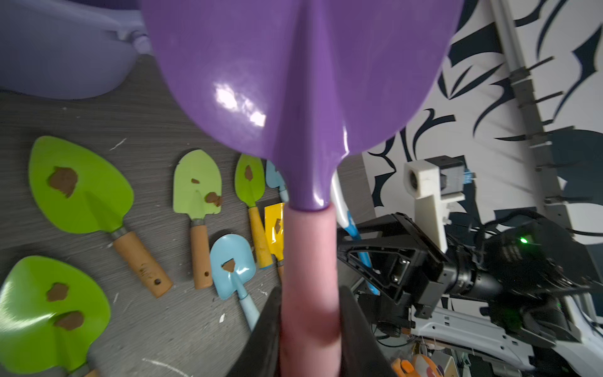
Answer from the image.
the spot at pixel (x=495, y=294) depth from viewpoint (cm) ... 23.2
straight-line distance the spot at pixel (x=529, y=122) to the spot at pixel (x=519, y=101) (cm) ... 5.5
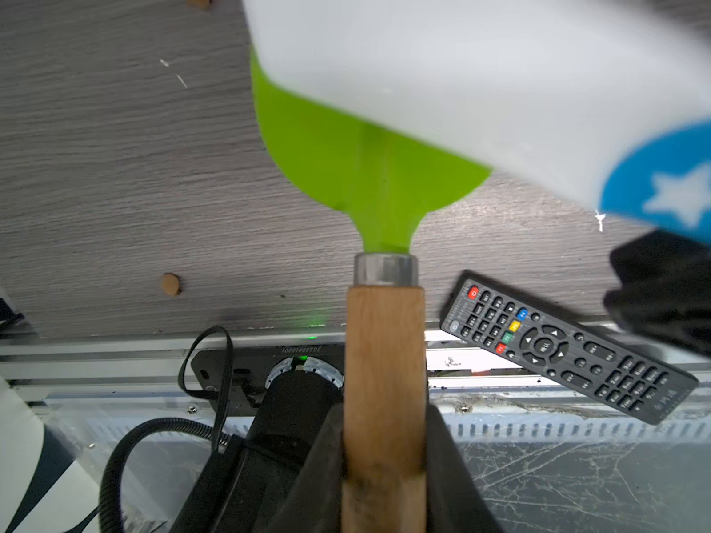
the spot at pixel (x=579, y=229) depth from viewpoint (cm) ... 17.2
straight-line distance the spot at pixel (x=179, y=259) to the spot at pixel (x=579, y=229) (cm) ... 26.9
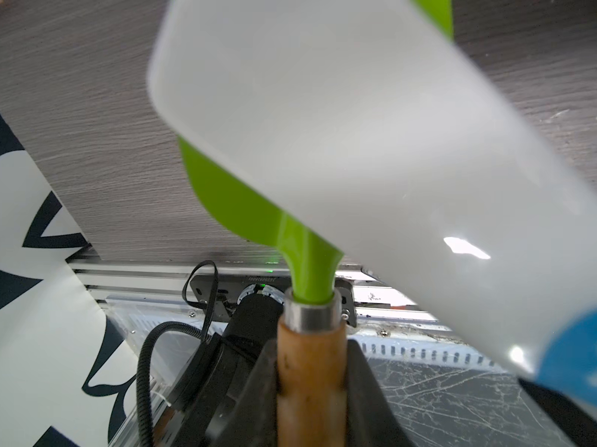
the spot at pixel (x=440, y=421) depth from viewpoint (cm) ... 32.7
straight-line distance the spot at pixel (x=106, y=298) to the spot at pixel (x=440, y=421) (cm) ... 49.4
